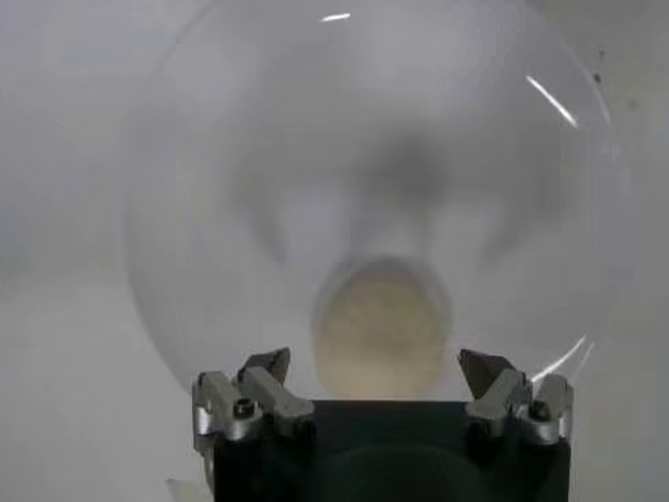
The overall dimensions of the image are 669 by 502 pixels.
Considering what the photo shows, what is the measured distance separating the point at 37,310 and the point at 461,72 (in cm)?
31.0

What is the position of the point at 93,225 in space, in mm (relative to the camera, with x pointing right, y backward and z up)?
(-153, -294, 16)

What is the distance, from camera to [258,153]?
0.952 feet

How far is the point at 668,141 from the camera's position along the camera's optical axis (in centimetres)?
29.8

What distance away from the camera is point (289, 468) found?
0.130m

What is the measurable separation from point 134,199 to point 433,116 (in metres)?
0.196

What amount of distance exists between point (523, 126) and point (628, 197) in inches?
3.51

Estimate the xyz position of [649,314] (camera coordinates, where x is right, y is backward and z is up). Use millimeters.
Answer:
(226, -311, -45)

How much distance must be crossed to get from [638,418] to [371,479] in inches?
11.58

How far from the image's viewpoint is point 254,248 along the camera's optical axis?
29.2 cm

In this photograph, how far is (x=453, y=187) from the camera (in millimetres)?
293

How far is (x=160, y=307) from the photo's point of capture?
0.954ft

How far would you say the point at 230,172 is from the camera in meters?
0.289

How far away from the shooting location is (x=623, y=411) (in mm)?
316

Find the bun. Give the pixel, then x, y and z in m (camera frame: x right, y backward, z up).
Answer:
(380,329), at (0.030, -0.288, -0.050)
